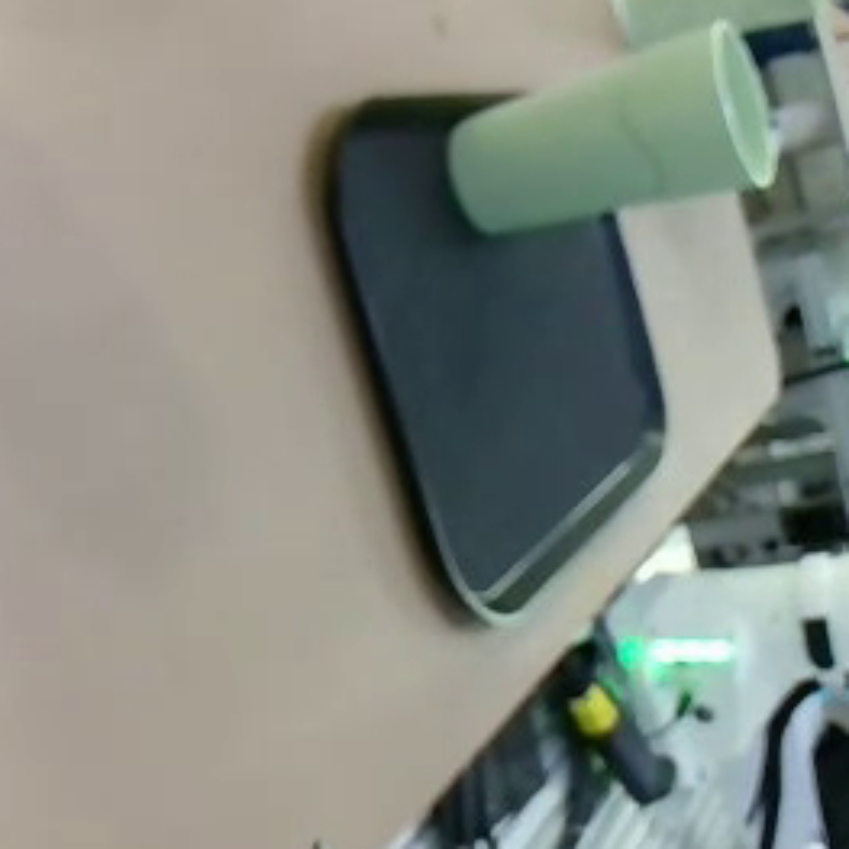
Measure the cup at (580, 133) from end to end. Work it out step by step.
Physical size: about 17.2 cm
Edges: (450, 157), (764, 100)
Size in pixels = sqrt((764 - 450)^2 + (157 - 100)^2) = 319 px
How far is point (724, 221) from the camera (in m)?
1.109
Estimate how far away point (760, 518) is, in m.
2.712
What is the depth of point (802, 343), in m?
2.483
